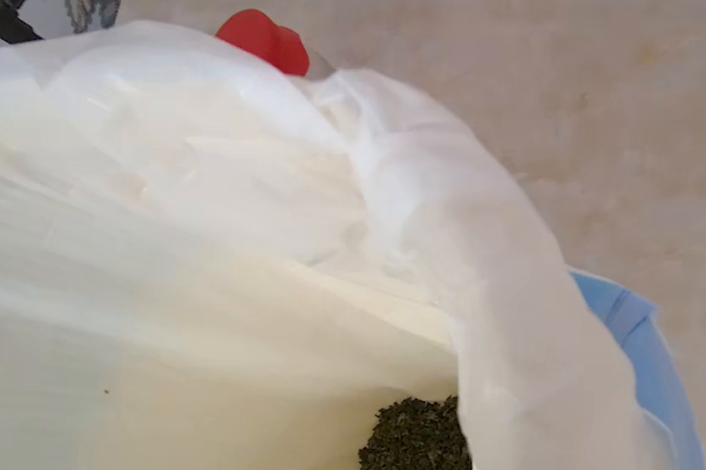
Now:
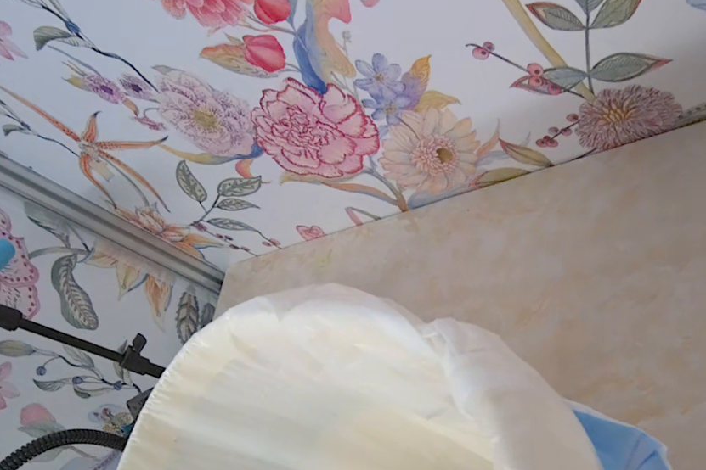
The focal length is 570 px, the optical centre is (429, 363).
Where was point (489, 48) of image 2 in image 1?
out of view
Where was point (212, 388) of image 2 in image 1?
moved
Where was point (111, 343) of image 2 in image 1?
out of view
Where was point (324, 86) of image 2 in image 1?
out of view
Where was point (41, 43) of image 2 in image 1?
out of view
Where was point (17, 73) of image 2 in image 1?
out of view
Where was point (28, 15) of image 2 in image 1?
out of view
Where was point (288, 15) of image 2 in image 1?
out of view
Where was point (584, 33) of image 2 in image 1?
out of view
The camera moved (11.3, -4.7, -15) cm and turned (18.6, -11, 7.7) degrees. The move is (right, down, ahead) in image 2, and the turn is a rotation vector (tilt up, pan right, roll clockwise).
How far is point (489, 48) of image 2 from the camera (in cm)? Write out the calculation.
Same point in image 1: out of view, so can't triangulate
Depth: about 46.3 cm
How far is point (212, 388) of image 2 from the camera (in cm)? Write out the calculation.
Same point in image 1: it moved, so can't triangulate
Depth: about 31.0 cm
